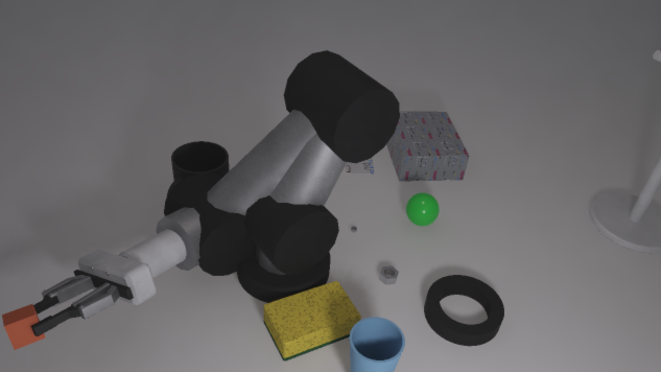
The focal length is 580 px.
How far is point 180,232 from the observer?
0.788m

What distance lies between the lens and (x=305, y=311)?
2.547 ft

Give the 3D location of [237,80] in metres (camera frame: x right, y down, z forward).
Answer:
(-0.206, -0.234, 1.336)

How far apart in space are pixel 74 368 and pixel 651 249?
901mm

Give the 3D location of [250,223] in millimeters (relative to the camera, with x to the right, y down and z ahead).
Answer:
(-107, 50, 794)

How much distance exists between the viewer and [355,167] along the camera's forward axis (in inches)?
43.53

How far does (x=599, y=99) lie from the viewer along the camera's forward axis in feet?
4.629

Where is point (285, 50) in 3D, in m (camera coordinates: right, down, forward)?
(-0.110, -0.336, 1.478)

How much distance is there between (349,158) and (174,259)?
266 mm

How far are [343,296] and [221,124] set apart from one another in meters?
0.528

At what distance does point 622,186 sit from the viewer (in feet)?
3.688

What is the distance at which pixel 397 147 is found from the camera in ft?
3.576

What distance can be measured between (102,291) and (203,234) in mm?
142

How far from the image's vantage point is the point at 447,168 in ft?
3.537

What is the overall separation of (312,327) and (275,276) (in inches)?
4.15

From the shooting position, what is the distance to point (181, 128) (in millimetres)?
1169

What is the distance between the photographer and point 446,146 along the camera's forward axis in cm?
108.2
